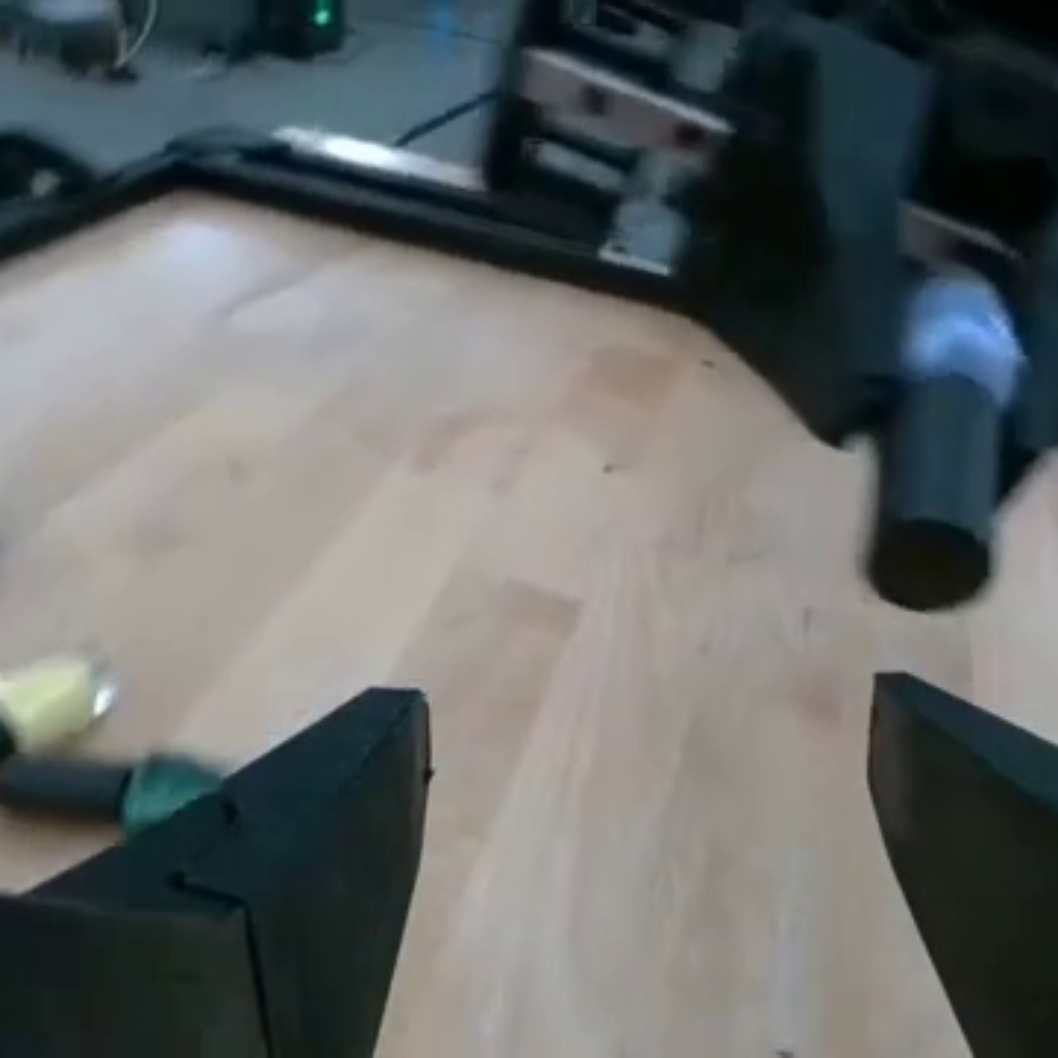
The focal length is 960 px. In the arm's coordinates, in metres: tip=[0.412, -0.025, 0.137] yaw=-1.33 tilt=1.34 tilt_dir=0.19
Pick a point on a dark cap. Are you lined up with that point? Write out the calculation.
Dark cap: pixel (933, 527)
Where the gripper would land, going straight down: below the picture
Error right in the picture ≈ 0.030 m
Error up in the picture ≈ 0.013 m
Picture right, in the arm's axes = (cos(yaw), sin(yaw)) = (cos(-1.33), sin(-1.33)) = (0.238, -0.971)
Picture up, in the arm's axes = (-sin(yaw), cos(yaw)) = (0.971, 0.238)
Move = error right × picture right + error up × picture up = 0.030 × (0.238, -0.971) + 0.013 × (0.971, 0.238) = (0.020, -0.026) m
New position = tip + move = (0.412, -0.025) + (0.020, -0.026) = (0.432, -0.051) m
Length of the move = √(0.020² + (-0.026)²) = 0.033 m
Lined up (within 0.02 m)? 0.033 ≥ 0.02, so no
